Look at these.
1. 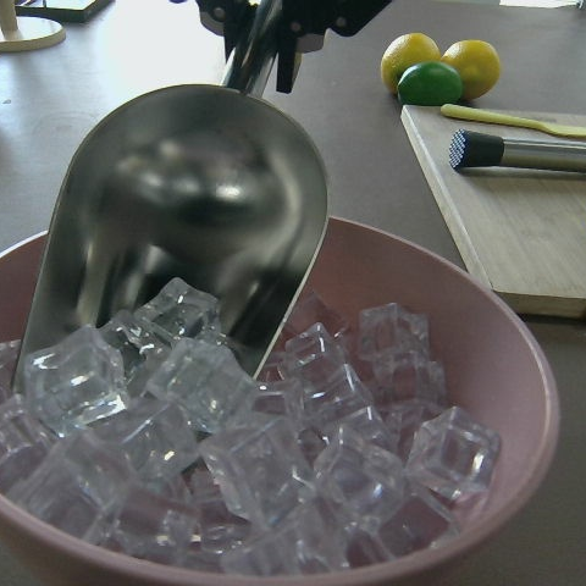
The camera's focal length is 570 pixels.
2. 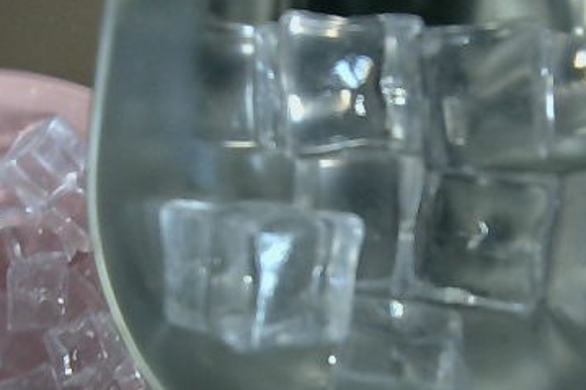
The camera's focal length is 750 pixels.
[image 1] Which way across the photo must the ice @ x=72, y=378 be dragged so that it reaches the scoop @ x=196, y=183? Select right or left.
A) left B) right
B
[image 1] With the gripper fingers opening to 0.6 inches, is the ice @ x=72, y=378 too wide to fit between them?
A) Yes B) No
A
